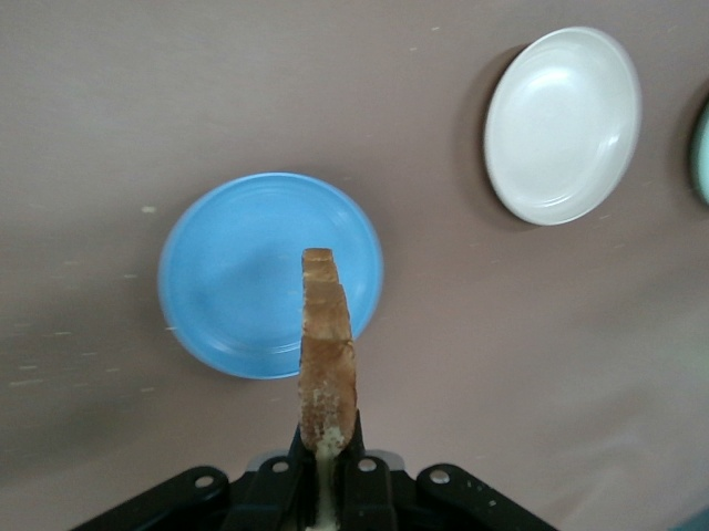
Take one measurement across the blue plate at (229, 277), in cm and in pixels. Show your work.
Real span ≈ 19.9 cm
Opposite edges: (174, 330), (364, 214)
Apparent span = √((364 − 174)² + (330 − 214)²) = 223 px
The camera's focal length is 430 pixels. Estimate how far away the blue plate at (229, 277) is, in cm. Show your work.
Depth = focal length × real span / apparent span = 430 × 19.9 / 223 = 38.4 cm
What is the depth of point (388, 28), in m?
0.384
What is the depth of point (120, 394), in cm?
39.9
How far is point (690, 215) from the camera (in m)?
0.586
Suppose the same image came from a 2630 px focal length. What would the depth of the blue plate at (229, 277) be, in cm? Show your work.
Depth = focal length × real span / apparent span = 2630 × 19.9 / 223 = 234.7 cm
